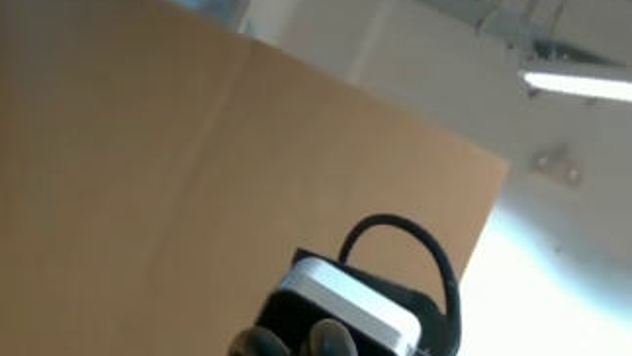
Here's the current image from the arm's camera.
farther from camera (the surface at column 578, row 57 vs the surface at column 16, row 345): surface at column 578, row 57
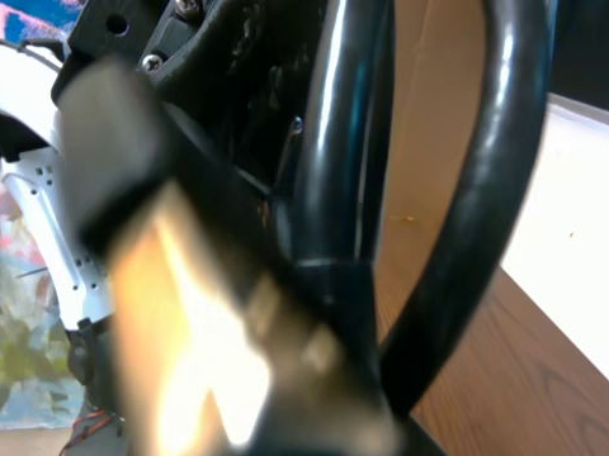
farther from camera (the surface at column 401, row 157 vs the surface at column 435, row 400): surface at column 401, row 157
